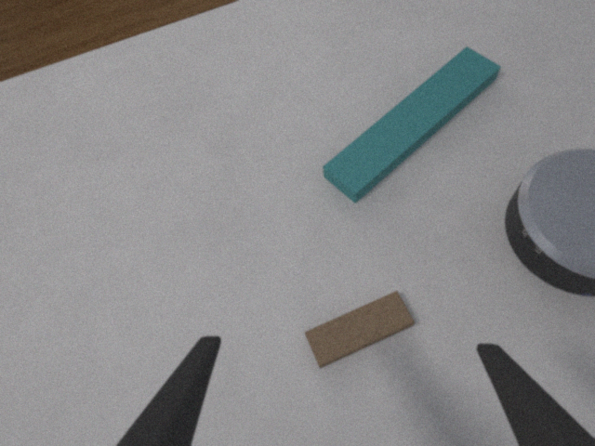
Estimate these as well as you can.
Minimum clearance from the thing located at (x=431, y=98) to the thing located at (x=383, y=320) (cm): 6.8 centimetres
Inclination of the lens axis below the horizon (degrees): 62 deg
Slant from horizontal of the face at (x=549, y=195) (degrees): 0 deg
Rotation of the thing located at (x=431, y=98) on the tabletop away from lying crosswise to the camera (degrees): 42 deg
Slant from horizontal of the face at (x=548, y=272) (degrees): 90 deg
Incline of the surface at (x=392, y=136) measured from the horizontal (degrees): 0 deg
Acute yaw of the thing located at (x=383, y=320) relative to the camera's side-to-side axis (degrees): 23 deg
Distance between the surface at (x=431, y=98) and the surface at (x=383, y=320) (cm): 16.5 centimetres
